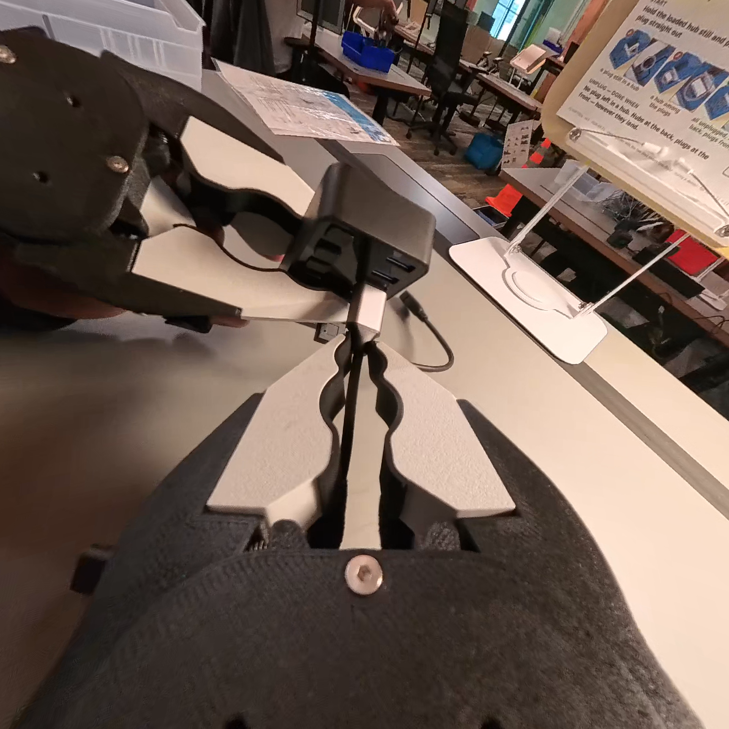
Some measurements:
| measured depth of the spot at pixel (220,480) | 69 mm |
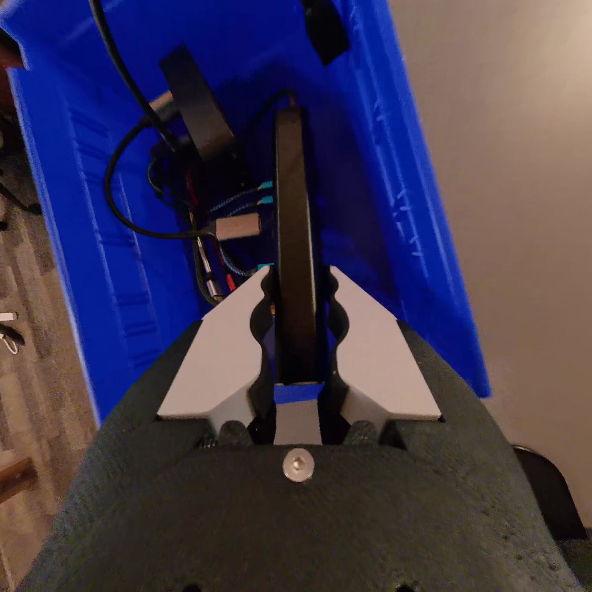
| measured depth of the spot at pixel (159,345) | 205 mm |
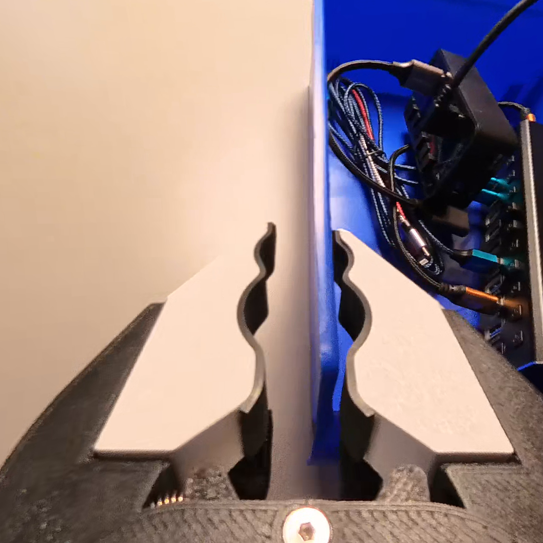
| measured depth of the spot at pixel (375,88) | 313 mm |
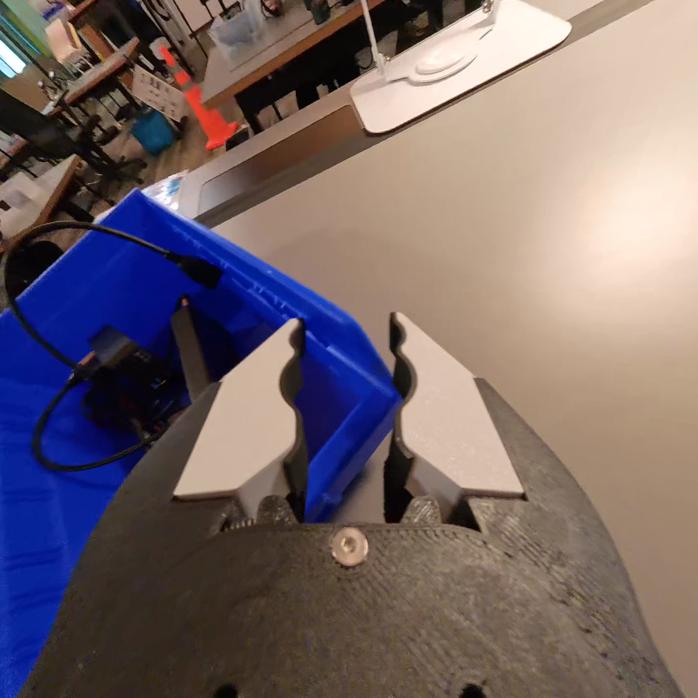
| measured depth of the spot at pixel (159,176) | 3079 mm |
